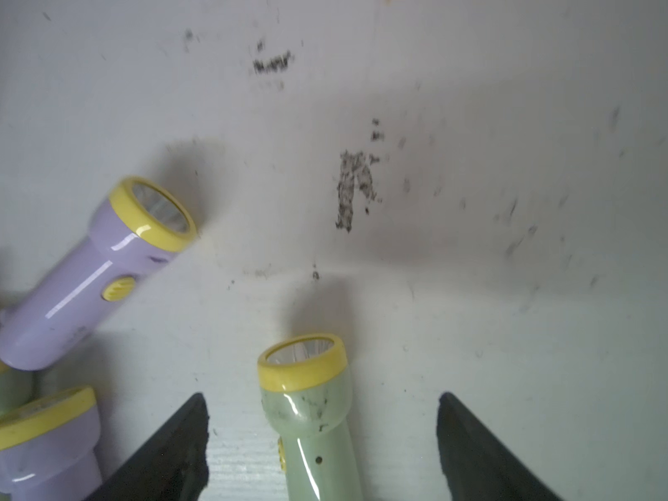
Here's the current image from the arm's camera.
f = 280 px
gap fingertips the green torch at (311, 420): 4.4 centimeters.
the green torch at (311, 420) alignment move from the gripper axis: 0.6 centimeters left / 3.8 centimeters down.
